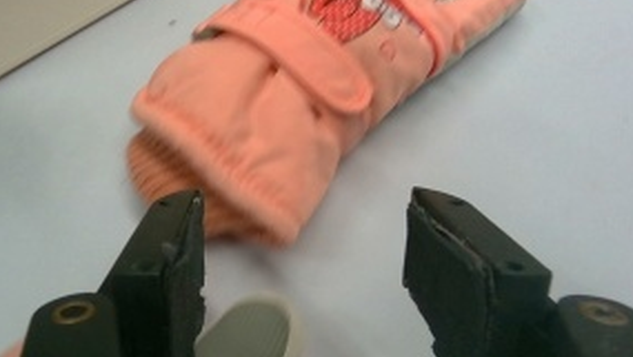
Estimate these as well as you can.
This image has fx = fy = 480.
A string stretched from the point at (623, 69) to the point at (498, 251) would measure 197 mm.
The distance between the lens and the point at (154, 56) is 245 mm.
The point at (565, 271) lies at roughly 178 mm from the camera.
The camera is separated from the point at (87, 154) by 211 mm.
The point at (498, 251) sits 78 mm from the camera.
Between the point at (196, 114) and the point at (16, 158), the object deeper in the scene is the point at (16, 158).
